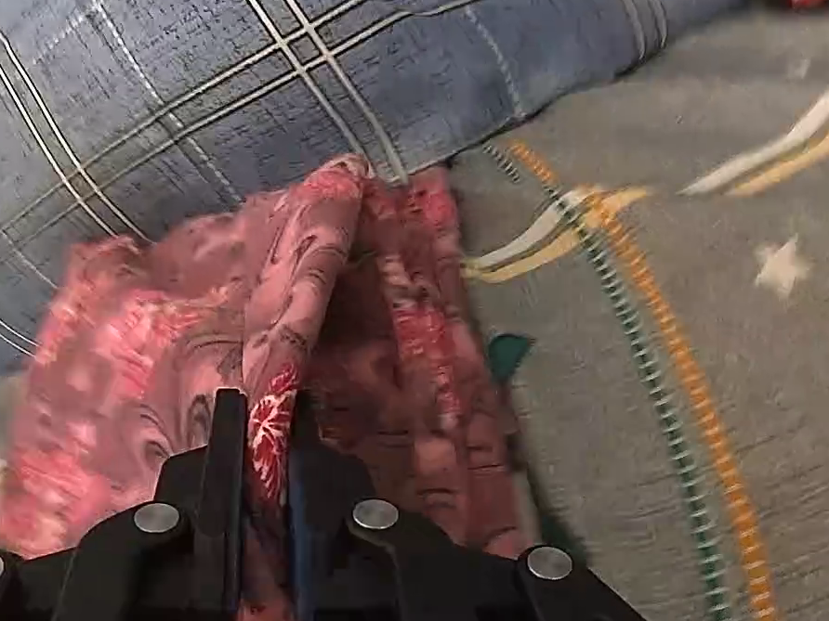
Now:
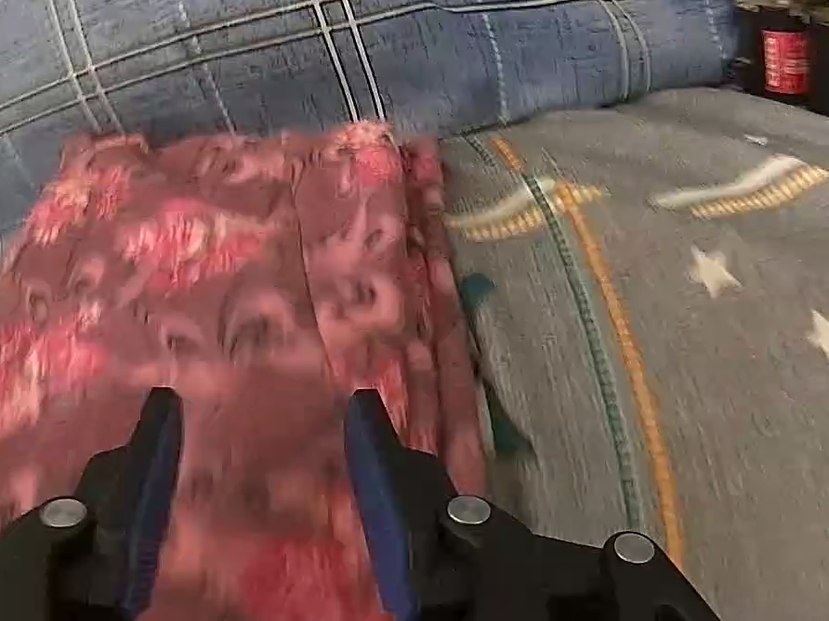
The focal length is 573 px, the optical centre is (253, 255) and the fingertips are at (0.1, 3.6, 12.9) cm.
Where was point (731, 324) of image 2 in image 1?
[815, 330]
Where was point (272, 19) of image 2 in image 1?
[243, 73]
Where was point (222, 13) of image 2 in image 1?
[191, 80]
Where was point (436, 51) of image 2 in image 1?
[426, 61]
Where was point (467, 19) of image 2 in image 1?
[449, 17]
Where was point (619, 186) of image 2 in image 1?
[657, 174]
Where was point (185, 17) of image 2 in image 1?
[155, 94]
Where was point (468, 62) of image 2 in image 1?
[465, 63]
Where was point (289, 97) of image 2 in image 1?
[286, 150]
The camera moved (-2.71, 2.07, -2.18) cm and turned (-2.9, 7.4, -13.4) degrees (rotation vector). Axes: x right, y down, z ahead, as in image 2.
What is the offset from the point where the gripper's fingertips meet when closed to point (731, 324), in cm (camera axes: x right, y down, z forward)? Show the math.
Same point in image 1: (815, 330)
Lens distortion: too large to triangulate
Depth: about 12.0 cm
Right of the camera: about 13.7 cm
Down from the camera: about 2.0 cm
Offset = (right, down, depth) - fingertips = (13.7, 2.0, 12.0) - (0.1, 3.6, 12.9) = (13.6, -1.6, -0.9) cm
Would the fingertips close on that exact spot? no
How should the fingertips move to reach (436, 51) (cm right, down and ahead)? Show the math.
Same point in image 1: (426, 61)
Lens distortion: significant, but it mostly cancels in the depth
With the camera's turn undone = (426, 61) rotated by (2.9, -7.4, 13.4) degrees = (393, 72)
Shift in x = 393 - 436 = -43 px
Pixels from centre = 393 - 253 = 140 px
Depth = (focal length * move right - pixels from centre * move ahead) / shift = (573 * (-2.71) - 140 * (-2.18)) / (-43) = (-1552.83 - (-305.2)) / (-43) = -1247.63 / (-43) = 29.0 cm
Right of the camera: about 10.1 cm
Down from the camera: about -11.3 cm
Offset = (right, down, depth) - fingertips = (10.1, -11.3, 29.0) - (0.1, 3.6, 12.9) = (10.0, -14.9, 16.1) cm
Would the fingertips close on that exact spot? no
